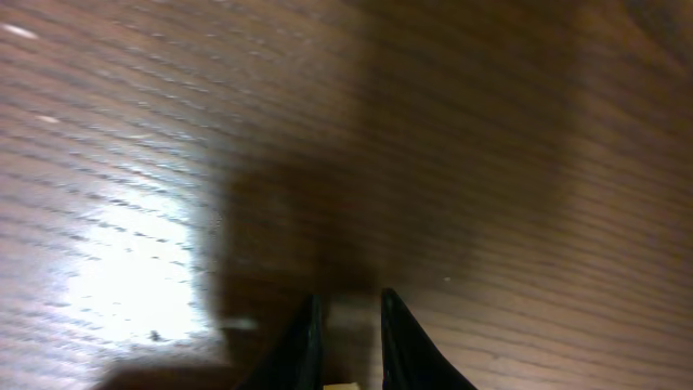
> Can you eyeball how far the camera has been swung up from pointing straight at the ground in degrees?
17
